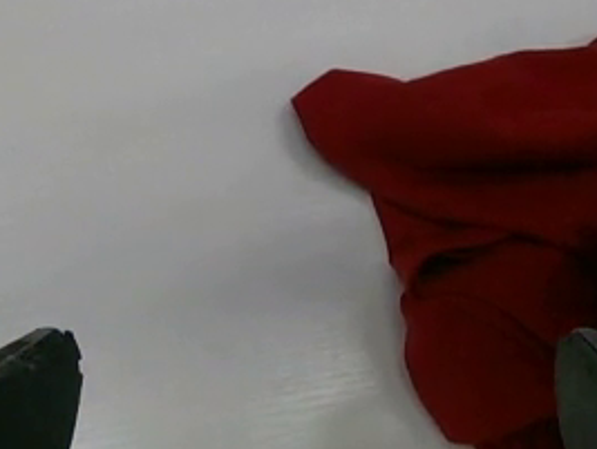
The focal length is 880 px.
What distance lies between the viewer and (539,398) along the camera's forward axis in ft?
1.12

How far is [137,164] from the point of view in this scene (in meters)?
0.38

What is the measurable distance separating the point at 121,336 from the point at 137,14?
0.494ft

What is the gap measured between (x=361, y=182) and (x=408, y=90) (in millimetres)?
46

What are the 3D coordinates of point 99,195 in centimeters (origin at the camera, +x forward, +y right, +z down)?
(37.4, -8.3, -1.2)

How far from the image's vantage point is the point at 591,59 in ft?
1.36

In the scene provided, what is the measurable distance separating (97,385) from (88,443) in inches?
0.89

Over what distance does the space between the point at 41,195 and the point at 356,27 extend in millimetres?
172

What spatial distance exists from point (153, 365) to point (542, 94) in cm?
21.0

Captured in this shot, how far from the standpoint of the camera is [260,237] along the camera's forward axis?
38.3 cm

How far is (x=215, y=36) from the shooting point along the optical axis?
1.355 ft

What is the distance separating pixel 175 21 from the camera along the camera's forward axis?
0.41 metres

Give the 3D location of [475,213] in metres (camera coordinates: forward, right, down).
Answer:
(0.379, 0.077, -0.005)

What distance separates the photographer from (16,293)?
1.156 ft

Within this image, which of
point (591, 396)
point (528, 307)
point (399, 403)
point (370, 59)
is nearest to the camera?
point (591, 396)

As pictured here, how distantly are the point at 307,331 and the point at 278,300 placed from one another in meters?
0.02

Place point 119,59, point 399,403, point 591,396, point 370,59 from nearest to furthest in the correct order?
point 591,396, point 399,403, point 119,59, point 370,59

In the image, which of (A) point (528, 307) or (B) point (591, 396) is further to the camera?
(A) point (528, 307)

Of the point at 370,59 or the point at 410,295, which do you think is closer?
the point at 410,295

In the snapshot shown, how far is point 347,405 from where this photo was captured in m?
0.37

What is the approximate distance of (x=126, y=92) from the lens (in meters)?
0.39

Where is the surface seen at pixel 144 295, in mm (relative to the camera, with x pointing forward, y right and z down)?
(363, -63, 30)
